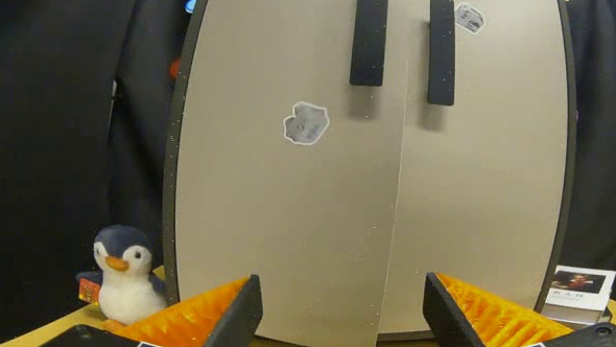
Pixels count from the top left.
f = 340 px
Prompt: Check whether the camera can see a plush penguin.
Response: yes

